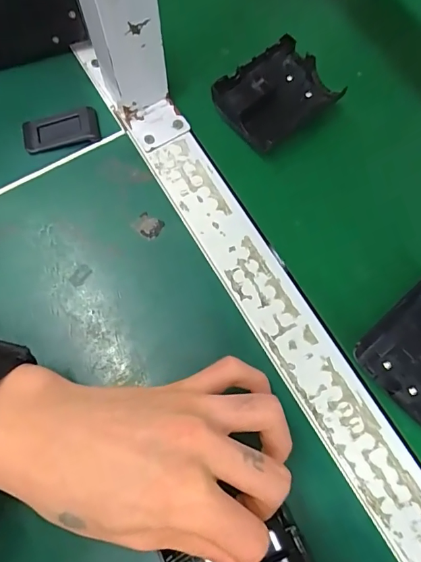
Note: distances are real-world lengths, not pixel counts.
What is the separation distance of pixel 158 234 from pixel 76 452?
0.16 m

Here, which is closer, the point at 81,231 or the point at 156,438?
the point at 156,438

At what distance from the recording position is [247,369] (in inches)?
9.58

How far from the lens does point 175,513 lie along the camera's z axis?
0.18 meters

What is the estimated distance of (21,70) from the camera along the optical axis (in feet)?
1.13

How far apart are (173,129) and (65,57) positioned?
0.368 feet

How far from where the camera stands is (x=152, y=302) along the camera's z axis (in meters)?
0.29

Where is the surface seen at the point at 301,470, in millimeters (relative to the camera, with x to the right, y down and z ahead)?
(55, 114, 261)

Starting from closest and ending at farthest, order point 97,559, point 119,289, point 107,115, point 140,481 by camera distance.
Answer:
point 140,481, point 97,559, point 119,289, point 107,115

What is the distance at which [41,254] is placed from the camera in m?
0.30

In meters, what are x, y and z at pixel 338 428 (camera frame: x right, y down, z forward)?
(0.079, 0.091, 0.266)

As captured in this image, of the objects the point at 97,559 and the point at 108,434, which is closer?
the point at 108,434

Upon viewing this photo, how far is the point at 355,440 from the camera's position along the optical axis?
26.4 cm

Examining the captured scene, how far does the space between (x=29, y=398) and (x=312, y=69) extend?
0.986 feet

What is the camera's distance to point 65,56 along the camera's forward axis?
35.1 centimetres

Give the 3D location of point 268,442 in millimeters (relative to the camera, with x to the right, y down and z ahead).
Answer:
(31, 86, 231)

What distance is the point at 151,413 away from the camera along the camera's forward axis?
0.683ft

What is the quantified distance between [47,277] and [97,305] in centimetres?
4.1

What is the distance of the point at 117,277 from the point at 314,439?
165mm

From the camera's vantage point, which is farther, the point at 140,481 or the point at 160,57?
the point at 160,57

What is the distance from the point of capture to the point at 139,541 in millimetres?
205

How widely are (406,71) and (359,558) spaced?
0.66 metres

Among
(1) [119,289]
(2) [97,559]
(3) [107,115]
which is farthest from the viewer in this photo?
(3) [107,115]
